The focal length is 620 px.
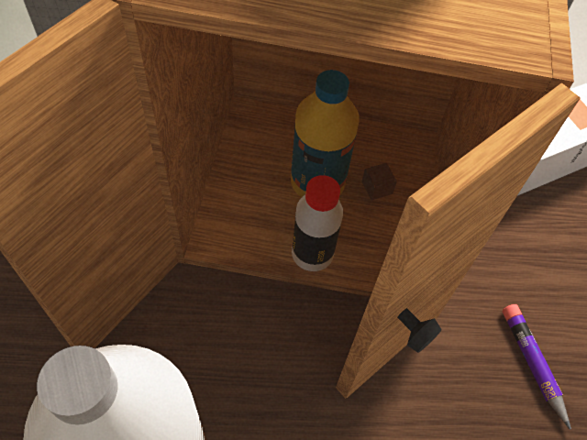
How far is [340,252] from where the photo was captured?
64.6 centimetres

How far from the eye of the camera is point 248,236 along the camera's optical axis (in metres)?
0.65

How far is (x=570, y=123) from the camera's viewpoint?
2.232 feet

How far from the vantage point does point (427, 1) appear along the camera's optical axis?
380 mm

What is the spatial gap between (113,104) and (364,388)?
346 millimetres

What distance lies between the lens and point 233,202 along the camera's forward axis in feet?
2.20

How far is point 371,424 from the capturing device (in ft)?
1.86

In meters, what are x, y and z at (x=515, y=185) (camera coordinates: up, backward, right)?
(0.023, -0.401, 0.146)

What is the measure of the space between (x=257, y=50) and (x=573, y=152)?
0.37 metres

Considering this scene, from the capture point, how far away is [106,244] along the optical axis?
50.3cm

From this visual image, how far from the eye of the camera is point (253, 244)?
0.65 metres

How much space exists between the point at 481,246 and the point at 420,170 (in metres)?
0.23

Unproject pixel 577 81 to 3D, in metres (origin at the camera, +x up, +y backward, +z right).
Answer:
(0.467, -2.047, 0.954)

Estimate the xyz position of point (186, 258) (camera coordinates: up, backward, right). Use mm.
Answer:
(-40, -635, -109)

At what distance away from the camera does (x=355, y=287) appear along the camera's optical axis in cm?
62.6

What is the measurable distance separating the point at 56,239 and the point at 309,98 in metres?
0.27

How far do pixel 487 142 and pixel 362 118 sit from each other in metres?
0.43
